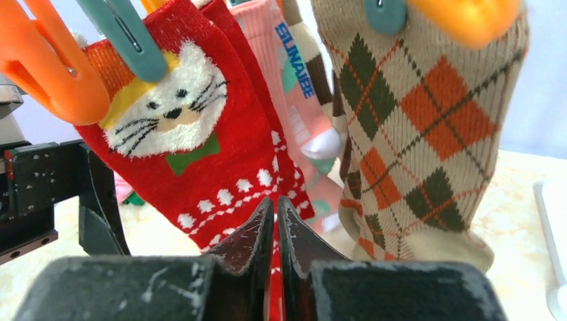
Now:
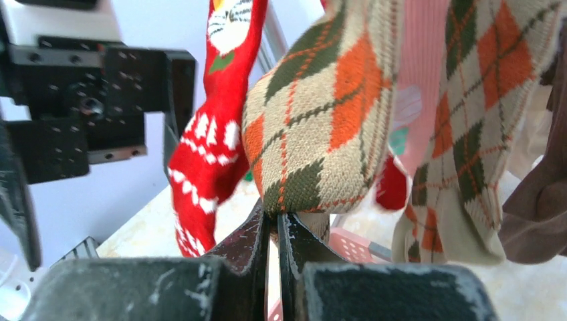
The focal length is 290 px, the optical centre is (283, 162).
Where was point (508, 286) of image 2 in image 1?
hidden
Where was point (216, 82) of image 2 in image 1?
moved
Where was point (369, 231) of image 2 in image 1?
hidden
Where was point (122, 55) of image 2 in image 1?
moved
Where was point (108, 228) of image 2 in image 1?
out of view
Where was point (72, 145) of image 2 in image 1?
out of view
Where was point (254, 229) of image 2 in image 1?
on the gripper
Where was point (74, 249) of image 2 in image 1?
out of view
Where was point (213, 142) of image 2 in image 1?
moved
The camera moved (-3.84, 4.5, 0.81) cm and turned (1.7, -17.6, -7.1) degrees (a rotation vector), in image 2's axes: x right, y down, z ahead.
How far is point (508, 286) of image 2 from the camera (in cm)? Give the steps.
Match in image 1: hidden, so can't triangulate
Estimated depth ≈ 36.7 cm
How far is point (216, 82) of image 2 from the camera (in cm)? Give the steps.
Match in image 1: it moved, so can't triangulate
Estimated depth ≈ 14.6 cm
